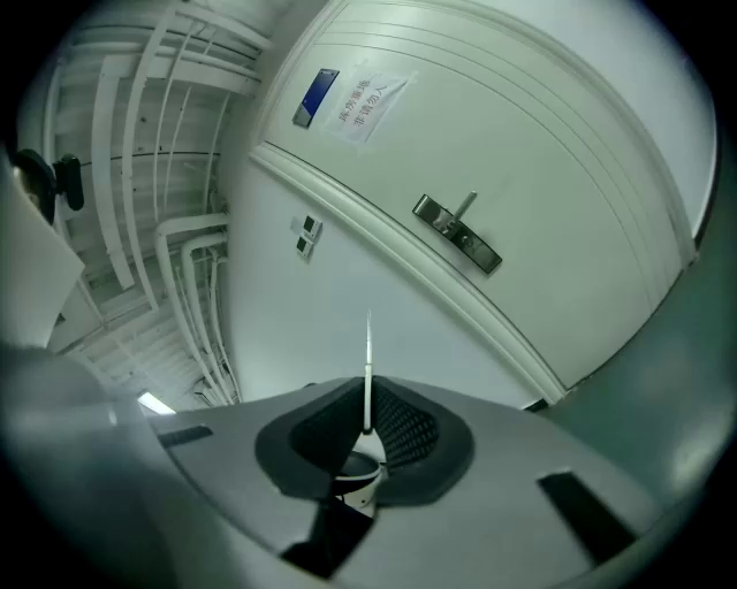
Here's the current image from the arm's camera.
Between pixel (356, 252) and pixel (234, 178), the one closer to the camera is pixel (356, 252).
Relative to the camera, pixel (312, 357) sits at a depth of 106.2 cm.
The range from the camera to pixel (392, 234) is 59.3 cm.
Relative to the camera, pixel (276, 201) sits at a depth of 75.7 cm.
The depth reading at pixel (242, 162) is 76.4 cm.
